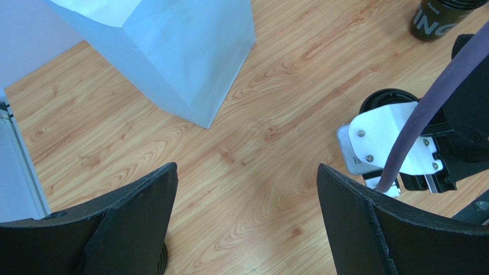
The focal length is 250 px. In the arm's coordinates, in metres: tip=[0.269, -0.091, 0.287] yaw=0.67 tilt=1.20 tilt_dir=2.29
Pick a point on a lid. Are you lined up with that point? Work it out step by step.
Lid: pixel (390, 97)
Going straight down, the gripper lands at: (269, 204)
Error right in the picture ≈ 0.169 m
Error up in the picture ≈ 0.131 m
Picture right, in the arm's axes = (cos(yaw), sin(yaw)) = (cos(0.67), sin(0.67)) = (0.784, 0.621)
Picture up, in the arm's axes = (-sin(yaw), cos(yaw)) = (-0.621, 0.784)
Move = error right × picture right + error up × picture up = 0.169 × (0.784, 0.621) + 0.131 × (-0.621, 0.784) = (0.051, 0.208) m
Target = tip + move = (0.269, -0.091) + (0.051, 0.208) = (0.320, 0.117) m
Length of the move = √(0.051² + 0.208²) = 0.214 m
Lined up (within 0.02 m)? 0.214 ≥ 0.02, so no
